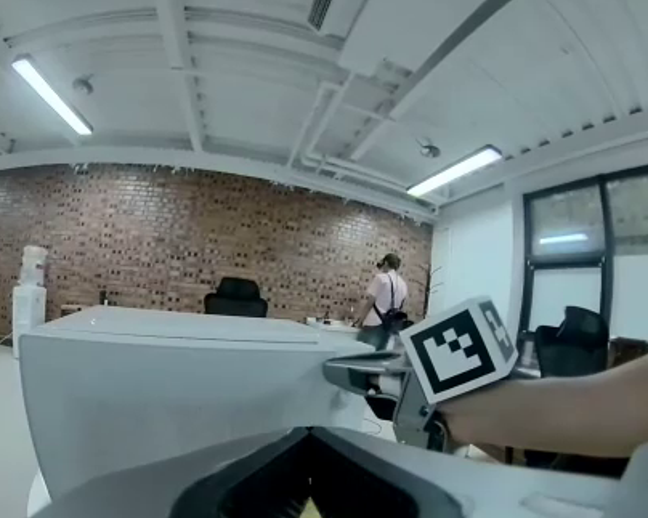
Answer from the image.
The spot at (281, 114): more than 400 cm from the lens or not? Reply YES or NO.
NO
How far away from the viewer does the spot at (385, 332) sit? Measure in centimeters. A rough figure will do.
245 cm
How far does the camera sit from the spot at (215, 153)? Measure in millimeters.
2854 mm
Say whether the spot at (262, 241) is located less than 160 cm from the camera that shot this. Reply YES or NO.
NO
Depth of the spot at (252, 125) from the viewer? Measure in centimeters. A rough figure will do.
267 cm
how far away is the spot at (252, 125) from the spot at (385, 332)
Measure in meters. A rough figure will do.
2.74 m
